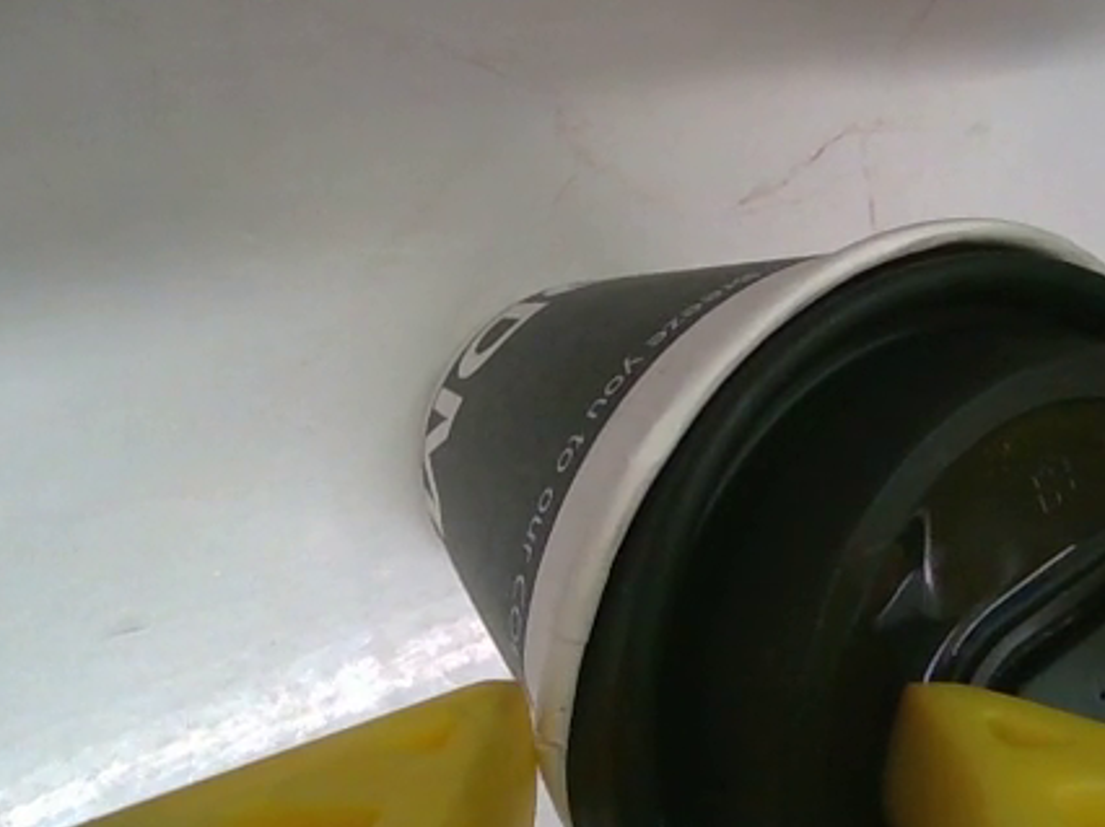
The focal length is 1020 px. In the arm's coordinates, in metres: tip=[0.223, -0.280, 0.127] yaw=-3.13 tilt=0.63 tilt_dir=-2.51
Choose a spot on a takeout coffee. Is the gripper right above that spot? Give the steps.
Takeout coffee: pixel (649, 486)
Going straight down, the gripper lands at: (718, 733)
Offset right in the image ≈ -0.005 m
Offset up in the image ≈ 0.023 m
Image right, in the arm's axes = (cos(yaw), sin(yaw)) = (cos(-3.13), sin(-3.13)) = (-1.000, -0.012)
Image up, in the arm's axes = (-sin(yaw), cos(yaw)) = (0.012, -1.000)
Move = offset right × image right + offset up × image up = -0.005 × (-1.000, -0.012) + 0.023 × (0.012, -1.000) = (0.005, -0.023) m
New position = tip + move = (0.223, -0.280) + (0.005, -0.023) = (0.228, -0.303) m
Distance to move = √(0.005² + (-0.023)²) = 0.024 m
Lined up (within 0.02 m)? 0.024 ≥ 0.02, so no
